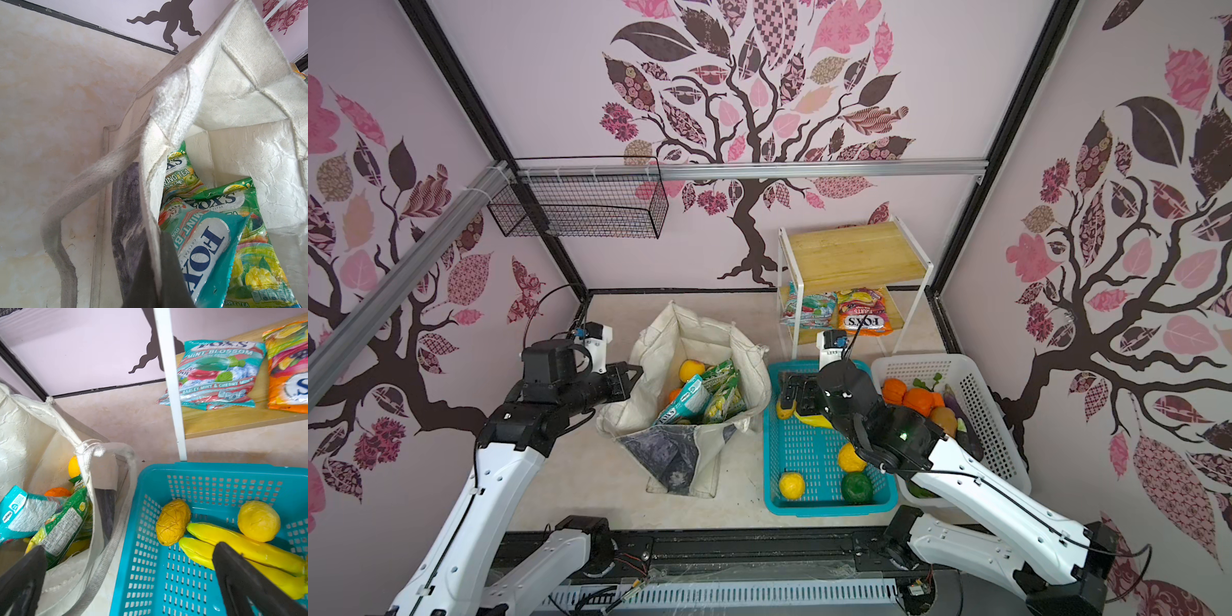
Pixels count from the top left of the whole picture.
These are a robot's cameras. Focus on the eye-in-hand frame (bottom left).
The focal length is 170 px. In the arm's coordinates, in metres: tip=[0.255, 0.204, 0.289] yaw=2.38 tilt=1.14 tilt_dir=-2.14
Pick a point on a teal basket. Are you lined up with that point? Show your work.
Teal basket: pixel (236, 470)
Spot straight below the gripper: (187, 577)
Gap right in the image ~ 0.107 m
Gap up in the image ~ 0.118 m
Image right, in the arm's axes = (cos(yaw), sin(yaw)) = (cos(2.38), sin(2.38)) = (-0.724, 0.690)
Image up, in the arm's axes = (-sin(yaw), cos(yaw)) = (-0.690, -0.724)
Move = gap right * image right + gap up * image up = 0.107 * (-0.724, 0.690) + 0.118 * (-0.690, -0.724) = (-0.159, -0.012) m
New position = tip + move = (0.255, 0.204) + (-0.159, -0.012) = (0.096, 0.192) m
Distance to move = sqrt((-0.159)**2 + (-0.012)**2) = 0.159 m
Lined up (within 0.02 m)? 0.159 >= 0.02, so no
